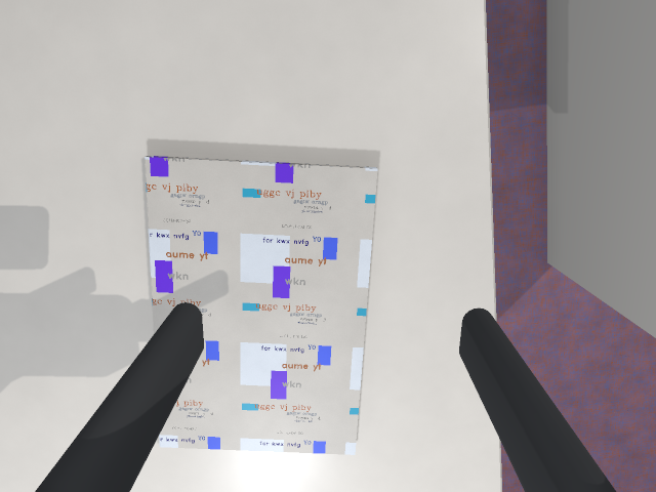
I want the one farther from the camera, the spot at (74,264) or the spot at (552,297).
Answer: The spot at (552,297).
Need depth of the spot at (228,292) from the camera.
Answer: 368 mm.
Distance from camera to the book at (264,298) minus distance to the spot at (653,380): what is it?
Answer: -766 mm.
